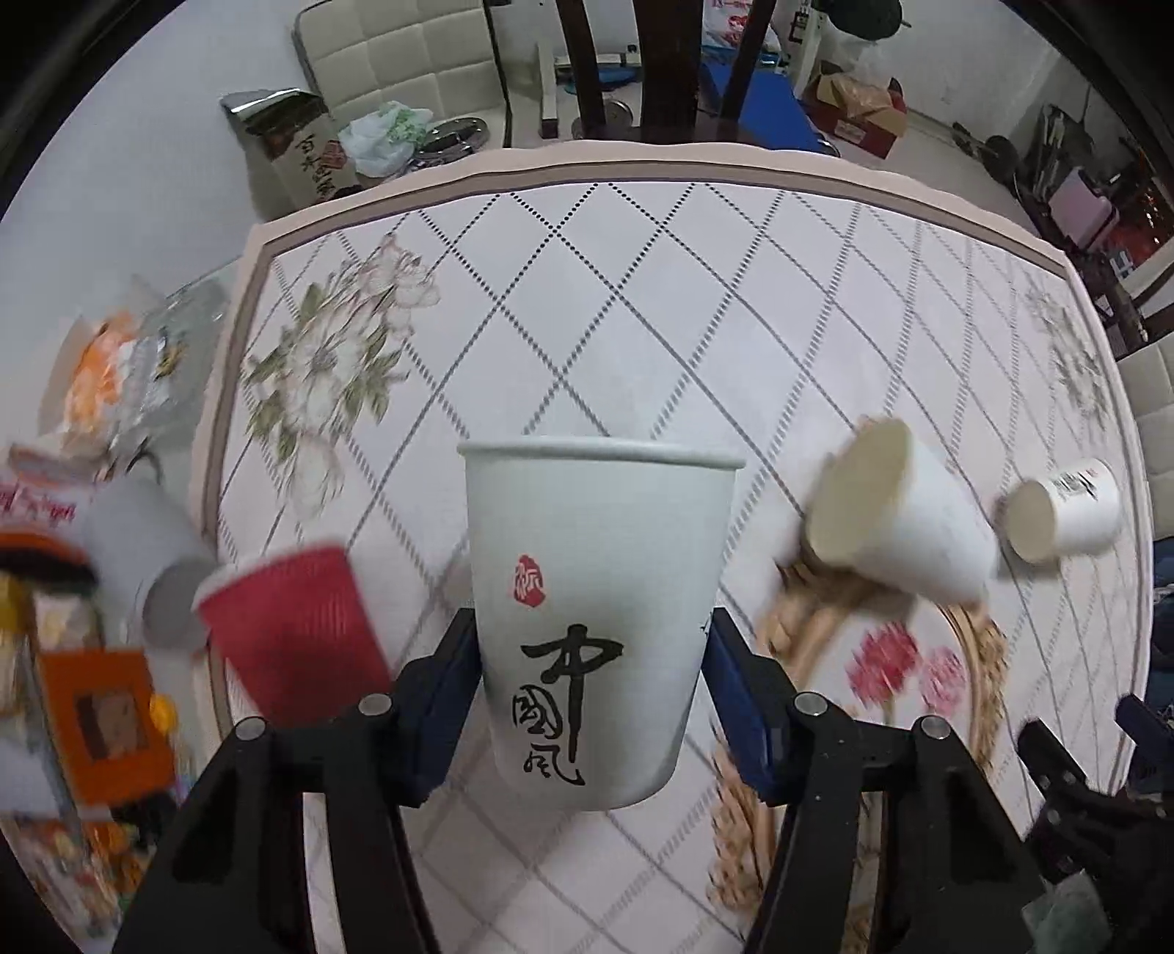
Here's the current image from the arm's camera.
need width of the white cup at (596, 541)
5.0 centimeters

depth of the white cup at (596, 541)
8.1 centimeters

